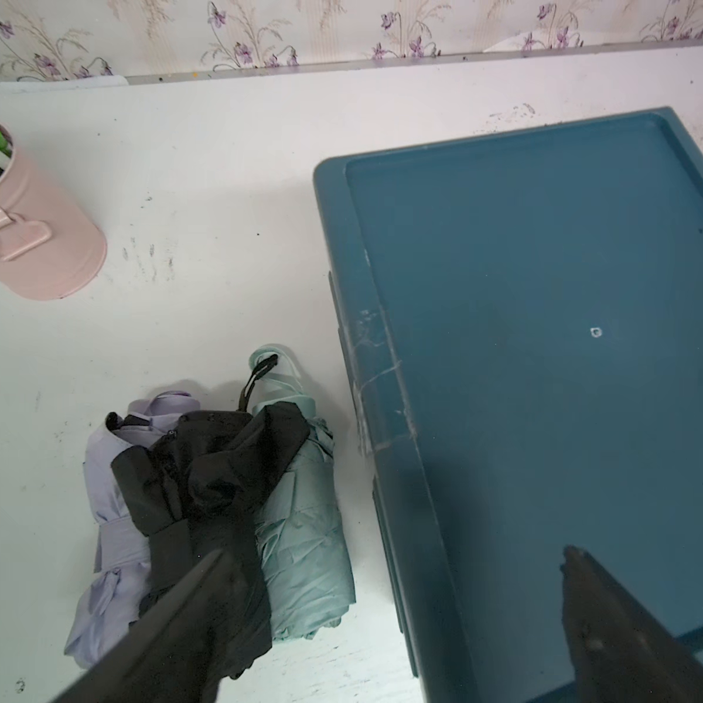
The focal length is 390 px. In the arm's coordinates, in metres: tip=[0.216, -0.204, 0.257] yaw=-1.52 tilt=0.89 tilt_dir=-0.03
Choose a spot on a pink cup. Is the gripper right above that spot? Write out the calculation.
Pink cup: pixel (20, 230)
Where the gripper would land: (395, 562)
Gap right in the picture ≈ -0.291 m
Gap up in the picture ≈ 0.214 m
Picture right, in the arm's axes = (cos(yaw), sin(yaw)) = (cos(-1.52), sin(-1.52)) = (0.051, -0.999)
Picture up, in the arm's axes = (-sin(yaw), cos(yaw)) = (0.999, 0.051)
Move = gap right * picture right + gap up * picture up = -0.291 * (0.051, -0.999) + 0.214 * (0.999, 0.051) = (0.199, 0.302) m
Goal = tip + move = (0.216, -0.204) + (0.199, 0.302) = (0.415, 0.098) m
Length of the move = sqrt(0.199^2 + 0.302^2) = 0.362 m
Lined up (within 0.02 m)? 0.362 >= 0.02, so no
